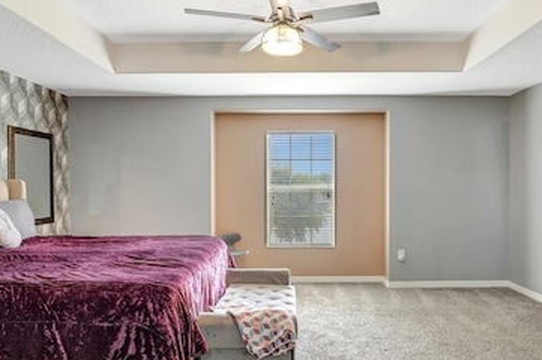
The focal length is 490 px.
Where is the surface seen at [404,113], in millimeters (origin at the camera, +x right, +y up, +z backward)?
(1601, 796, -5796)

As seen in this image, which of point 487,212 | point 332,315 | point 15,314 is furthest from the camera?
point 487,212

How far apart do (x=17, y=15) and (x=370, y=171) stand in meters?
4.23

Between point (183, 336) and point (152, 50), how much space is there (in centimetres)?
318

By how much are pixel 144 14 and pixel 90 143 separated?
2.49 m

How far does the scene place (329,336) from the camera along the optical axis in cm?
392

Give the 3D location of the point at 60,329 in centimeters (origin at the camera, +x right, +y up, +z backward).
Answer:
(-91, -65, -215)

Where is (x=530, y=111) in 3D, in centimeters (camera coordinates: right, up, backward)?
(282, 74, -519)

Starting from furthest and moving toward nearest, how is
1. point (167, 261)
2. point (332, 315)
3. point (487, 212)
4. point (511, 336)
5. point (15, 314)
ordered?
point (487, 212)
point (332, 315)
point (511, 336)
point (167, 261)
point (15, 314)

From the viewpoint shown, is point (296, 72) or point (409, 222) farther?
point (409, 222)

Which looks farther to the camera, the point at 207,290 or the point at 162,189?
the point at 162,189

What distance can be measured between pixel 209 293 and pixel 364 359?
1235mm

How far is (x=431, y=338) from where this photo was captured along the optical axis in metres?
3.84

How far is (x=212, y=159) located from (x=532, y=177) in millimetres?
3608

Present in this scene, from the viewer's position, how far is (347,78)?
484cm

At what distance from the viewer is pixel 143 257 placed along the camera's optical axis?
3106mm

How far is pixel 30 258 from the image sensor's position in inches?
119

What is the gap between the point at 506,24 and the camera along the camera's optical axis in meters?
3.63

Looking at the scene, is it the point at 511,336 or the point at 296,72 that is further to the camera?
the point at 296,72

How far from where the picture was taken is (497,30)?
12.4ft

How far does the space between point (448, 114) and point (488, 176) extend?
2.89ft

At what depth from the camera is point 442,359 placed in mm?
3373

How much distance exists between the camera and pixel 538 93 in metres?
5.03
